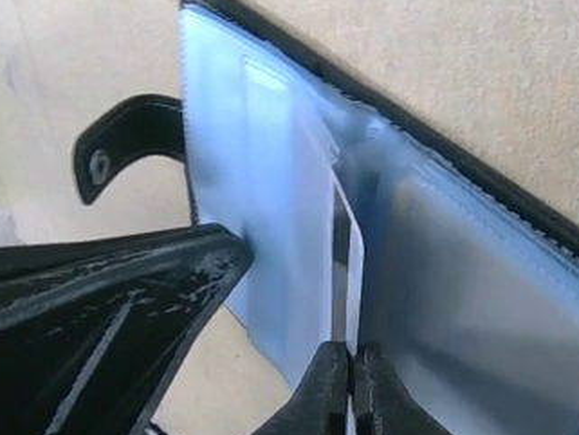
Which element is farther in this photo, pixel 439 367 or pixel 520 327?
pixel 439 367

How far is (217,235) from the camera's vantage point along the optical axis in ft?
0.650

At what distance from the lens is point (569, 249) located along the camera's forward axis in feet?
0.383

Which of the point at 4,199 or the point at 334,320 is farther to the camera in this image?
the point at 4,199

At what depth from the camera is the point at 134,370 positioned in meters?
0.194

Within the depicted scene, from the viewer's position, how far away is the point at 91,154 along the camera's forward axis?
0.689 feet

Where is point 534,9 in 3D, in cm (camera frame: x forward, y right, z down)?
(11.2, 3.9, -3.3)

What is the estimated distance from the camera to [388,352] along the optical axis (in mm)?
164

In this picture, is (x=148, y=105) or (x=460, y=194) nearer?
(x=460, y=194)

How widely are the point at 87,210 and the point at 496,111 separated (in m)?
0.266

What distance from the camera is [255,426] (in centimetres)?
26.5

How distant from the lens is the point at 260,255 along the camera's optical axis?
0.198 metres

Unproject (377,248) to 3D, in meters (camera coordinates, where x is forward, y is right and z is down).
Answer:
(0.156, 0.020, 0.007)

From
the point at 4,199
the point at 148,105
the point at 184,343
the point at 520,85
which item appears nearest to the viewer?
the point at 520,85

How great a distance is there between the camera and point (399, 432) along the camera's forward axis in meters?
0.091

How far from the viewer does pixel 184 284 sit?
0.193 m

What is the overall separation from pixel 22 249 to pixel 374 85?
0.334 ft

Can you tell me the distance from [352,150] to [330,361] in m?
0.048

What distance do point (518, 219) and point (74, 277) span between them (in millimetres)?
109

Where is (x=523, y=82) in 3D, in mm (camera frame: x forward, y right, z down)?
(118, 39, -23)

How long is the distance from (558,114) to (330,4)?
6.0 centimetres

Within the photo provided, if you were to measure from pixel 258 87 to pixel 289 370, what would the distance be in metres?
0.081

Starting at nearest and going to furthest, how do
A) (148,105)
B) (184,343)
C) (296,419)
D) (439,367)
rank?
(296,419), (439,367), (184,343), (148,105)
